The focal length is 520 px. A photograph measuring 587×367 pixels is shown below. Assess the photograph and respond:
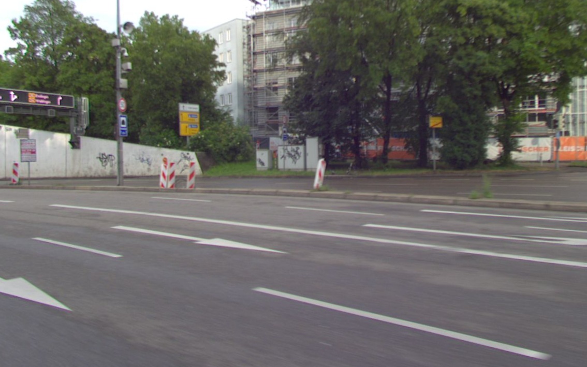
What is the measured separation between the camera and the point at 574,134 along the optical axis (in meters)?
45.5

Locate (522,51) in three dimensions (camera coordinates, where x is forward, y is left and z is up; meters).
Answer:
(30.37, -13.70, 7.67)

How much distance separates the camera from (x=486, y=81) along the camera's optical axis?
94.0 ft

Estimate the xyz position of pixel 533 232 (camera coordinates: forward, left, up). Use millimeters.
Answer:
(8364, -3873, -761)

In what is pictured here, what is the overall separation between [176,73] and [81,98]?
10655mm

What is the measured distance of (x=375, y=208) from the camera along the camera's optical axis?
11.9 metres

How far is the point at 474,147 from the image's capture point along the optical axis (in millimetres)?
29434

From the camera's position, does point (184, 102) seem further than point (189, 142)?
Yes

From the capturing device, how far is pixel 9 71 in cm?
5249

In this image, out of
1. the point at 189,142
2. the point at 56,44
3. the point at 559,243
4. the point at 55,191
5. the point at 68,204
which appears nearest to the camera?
the point at 559,243

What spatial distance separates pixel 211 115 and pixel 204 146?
382 inches

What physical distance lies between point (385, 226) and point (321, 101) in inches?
1082

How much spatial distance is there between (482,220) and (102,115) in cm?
4385

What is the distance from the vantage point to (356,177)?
2936 centimetres

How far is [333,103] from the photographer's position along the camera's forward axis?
34.8m

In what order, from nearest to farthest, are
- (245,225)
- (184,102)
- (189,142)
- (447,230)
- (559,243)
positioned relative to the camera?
(559,243), (447,230), (245,225), (189,142), (184,102)

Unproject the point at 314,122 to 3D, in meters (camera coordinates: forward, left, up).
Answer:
(35.30, -1.46, 4.10)

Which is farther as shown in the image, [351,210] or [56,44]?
[56,44]

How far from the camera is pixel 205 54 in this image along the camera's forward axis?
4158 centimetres

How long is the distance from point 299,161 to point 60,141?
2338cm

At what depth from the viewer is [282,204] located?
13.4 m

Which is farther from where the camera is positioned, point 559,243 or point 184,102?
point 184,102

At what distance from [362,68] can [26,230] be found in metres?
21.7
